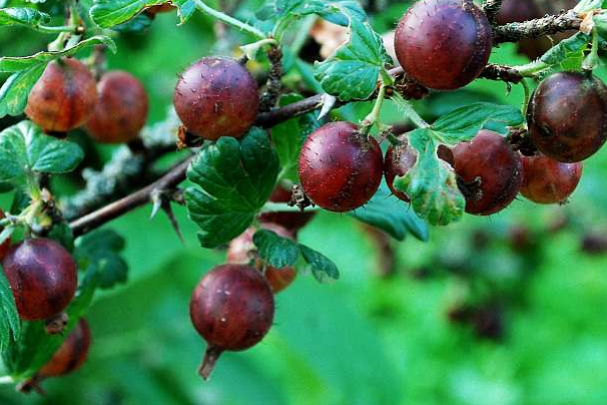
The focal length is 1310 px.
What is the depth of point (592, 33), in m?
0.210
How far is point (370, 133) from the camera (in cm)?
22.4
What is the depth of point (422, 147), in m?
0.214
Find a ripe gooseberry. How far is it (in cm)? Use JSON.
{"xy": [230, 311], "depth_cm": 24.2}
